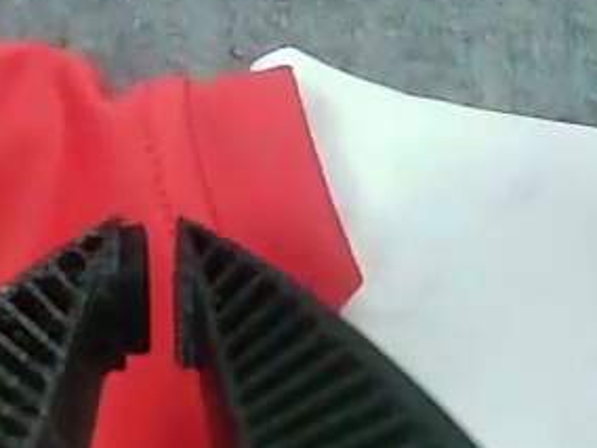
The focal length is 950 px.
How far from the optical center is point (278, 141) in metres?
0.16

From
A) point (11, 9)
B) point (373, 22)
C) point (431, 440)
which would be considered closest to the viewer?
point (431, 440)

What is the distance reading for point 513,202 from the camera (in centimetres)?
19.7

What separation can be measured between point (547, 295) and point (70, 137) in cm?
9.8

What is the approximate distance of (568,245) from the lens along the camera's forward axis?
19.9 centimetres

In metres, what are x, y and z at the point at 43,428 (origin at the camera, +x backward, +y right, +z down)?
(-0.096, -0.025, 0.020)

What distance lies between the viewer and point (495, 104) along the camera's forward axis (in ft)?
0.74

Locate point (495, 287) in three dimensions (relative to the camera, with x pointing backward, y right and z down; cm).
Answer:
(-19.2, 3.8, 1.2)

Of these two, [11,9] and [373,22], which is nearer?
[11,9]

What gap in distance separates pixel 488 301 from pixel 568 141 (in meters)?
0.04

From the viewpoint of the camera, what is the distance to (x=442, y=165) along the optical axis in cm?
19.2

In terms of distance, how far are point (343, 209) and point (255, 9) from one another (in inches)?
2.29

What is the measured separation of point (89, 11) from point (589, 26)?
12.4 cm

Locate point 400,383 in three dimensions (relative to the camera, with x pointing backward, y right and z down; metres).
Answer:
(-0.104, 0.010, 0.017)

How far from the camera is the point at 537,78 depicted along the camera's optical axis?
0.23 metres

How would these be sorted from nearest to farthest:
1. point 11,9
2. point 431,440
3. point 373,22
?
point 431,440 < point 11,9 < point 373,22

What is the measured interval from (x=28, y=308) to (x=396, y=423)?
47 mm

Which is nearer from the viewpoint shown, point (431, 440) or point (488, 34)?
point (431, 440)

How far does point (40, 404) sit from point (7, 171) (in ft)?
0.24

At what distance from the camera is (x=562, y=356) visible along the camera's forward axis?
194mm

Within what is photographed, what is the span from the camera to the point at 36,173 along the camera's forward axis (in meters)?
0.16

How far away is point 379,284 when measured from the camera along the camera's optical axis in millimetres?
181
